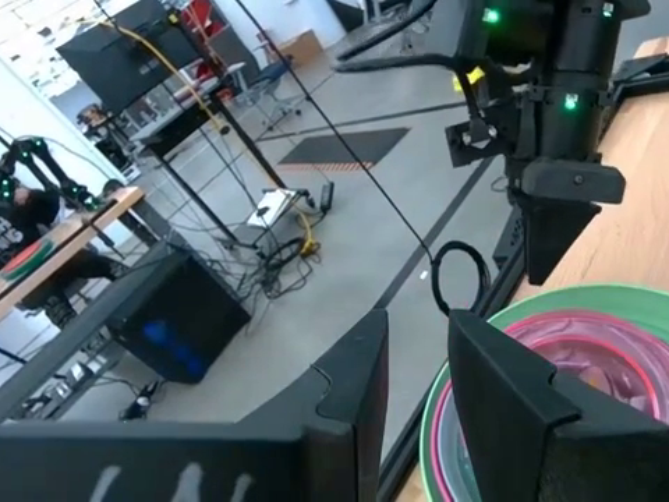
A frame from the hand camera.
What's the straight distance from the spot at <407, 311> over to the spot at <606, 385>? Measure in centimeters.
Roughly 155.0cm in a straight line.

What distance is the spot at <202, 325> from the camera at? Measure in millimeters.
About 2344mm.

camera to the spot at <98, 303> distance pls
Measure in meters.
It's 2.337m away.

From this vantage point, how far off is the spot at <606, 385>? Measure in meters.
Its depth is about 0.319m.

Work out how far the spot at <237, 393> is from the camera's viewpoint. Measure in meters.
About 2.094m.

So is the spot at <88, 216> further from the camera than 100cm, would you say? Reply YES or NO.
YES

